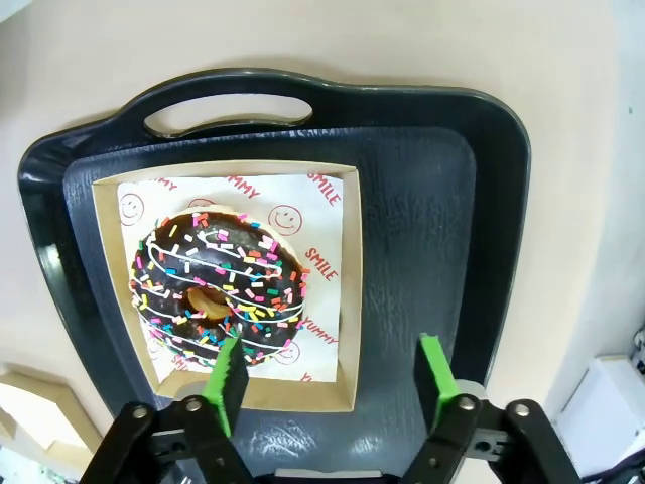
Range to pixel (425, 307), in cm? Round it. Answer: 21 centimetres
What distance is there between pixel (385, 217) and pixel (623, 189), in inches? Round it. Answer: 6 inches
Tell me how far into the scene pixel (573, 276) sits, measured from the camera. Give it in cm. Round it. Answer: 21 centimetres
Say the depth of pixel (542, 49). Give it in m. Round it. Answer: 0.15 metres
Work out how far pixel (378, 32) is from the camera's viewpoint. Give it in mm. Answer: 155 millimetres
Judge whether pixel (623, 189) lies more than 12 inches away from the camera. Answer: nope
